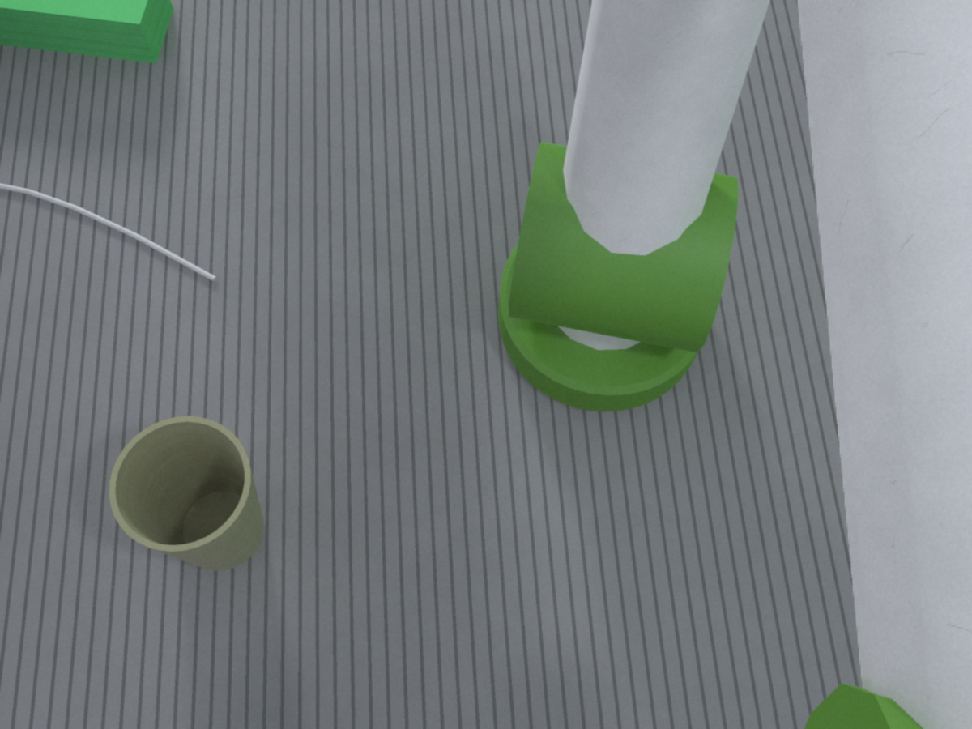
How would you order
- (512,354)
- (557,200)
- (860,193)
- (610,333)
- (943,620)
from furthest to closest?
(512,354)
(610,333)
(557,200)
(860,193)
(943,620)

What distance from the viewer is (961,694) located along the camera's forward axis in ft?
0.630

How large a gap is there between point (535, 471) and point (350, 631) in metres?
0.139

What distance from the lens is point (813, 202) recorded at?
2.225 feet

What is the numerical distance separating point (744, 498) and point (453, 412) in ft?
0.583

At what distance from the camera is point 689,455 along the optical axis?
0.608m

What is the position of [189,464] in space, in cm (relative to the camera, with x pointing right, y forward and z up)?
(-15.9, 55.2, -5.4)

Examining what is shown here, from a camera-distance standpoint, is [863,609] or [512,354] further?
[512,354]

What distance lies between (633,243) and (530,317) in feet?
0.251

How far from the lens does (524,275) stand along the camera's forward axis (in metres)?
0.523

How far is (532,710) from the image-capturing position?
21.65 inches

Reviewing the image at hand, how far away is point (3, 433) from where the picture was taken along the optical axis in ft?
1.984

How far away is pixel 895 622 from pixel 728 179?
0.360 m

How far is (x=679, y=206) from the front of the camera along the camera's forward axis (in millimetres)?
491

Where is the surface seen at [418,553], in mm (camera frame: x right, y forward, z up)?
(-38, 582, -107)

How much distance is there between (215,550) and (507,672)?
0.170 metres

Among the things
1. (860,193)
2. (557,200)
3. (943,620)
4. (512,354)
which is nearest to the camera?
(943,620)

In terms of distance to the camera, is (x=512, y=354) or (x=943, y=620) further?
(x=512, y=354)

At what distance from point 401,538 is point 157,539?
13.4cm

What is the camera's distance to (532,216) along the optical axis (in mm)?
514

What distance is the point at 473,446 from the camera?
607 millimetres

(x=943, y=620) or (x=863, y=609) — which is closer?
(x=943, y=620)

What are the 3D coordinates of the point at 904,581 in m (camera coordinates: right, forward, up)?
(0.083, 0.203, -0.043)
